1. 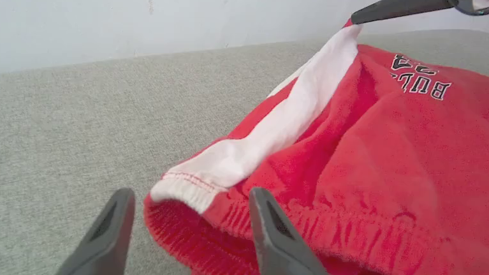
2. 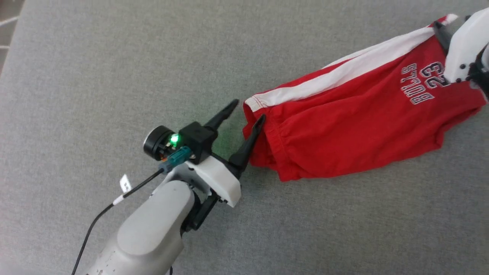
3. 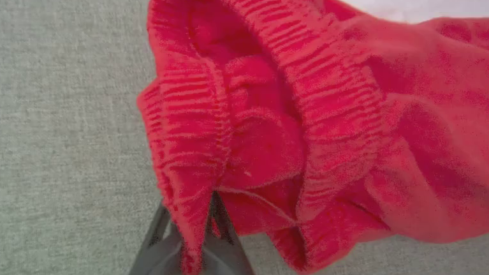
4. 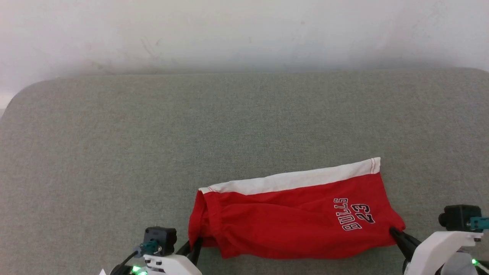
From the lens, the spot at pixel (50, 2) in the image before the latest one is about 12 centimetres away.
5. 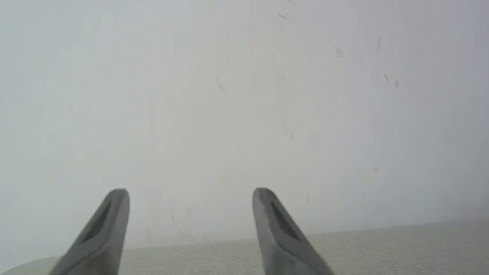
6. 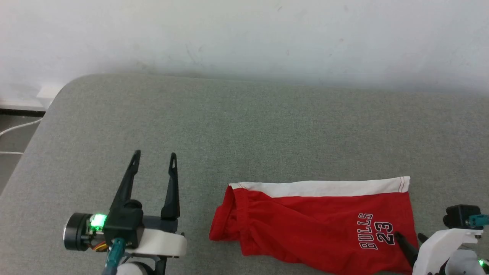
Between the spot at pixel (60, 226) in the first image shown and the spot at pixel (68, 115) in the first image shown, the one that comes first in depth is the spot at pixel (60, 226) in the first image shown.
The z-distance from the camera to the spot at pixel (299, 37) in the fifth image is 51 centimetres.
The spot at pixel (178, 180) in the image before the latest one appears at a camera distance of 56 centimetres.
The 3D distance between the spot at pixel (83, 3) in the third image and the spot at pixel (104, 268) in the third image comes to 11 centimetres.
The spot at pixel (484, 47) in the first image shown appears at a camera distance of 43 centimetres.
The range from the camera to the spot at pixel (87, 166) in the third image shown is 11 centimetres.
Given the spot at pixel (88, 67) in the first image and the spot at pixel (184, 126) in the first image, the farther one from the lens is the spot at pixel (88, 67) in the first image.
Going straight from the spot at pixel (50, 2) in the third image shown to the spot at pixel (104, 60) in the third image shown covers 3 centimetres.
